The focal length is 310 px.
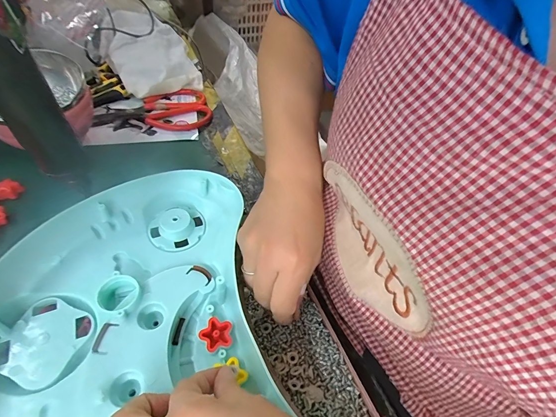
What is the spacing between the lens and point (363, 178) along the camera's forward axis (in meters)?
0.184

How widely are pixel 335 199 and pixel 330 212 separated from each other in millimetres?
13

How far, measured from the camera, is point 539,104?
0.385 ft

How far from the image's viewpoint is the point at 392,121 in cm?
16.4

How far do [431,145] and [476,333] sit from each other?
0.301 ft

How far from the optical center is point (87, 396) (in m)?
0.202

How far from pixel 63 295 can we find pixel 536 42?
0.336 meters

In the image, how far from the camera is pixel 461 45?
13.7 centimetres

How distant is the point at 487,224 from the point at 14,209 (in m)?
0.444

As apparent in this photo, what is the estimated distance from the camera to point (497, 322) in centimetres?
13.6

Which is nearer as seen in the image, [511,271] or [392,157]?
[511,271]

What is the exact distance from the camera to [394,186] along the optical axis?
16.7 centimetres

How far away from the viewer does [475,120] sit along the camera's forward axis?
0.137 metres

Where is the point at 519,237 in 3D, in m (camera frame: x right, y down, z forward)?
(0.101, 0.012, 0.128)

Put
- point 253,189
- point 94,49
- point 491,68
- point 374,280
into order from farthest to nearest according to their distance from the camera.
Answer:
point 94,49, point 253,189, point 374,280, point 491,68

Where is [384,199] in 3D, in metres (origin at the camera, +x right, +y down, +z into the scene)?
(0.059, -0.005, 0.171)

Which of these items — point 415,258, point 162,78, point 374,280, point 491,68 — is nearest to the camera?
point 491,68

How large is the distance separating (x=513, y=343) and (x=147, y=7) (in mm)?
800

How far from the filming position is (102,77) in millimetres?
515

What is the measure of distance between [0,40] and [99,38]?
436 mm

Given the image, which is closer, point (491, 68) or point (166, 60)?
point (491, 68)

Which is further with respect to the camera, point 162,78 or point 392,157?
point 162,78

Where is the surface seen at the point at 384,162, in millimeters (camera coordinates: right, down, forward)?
(58, -25, 169)
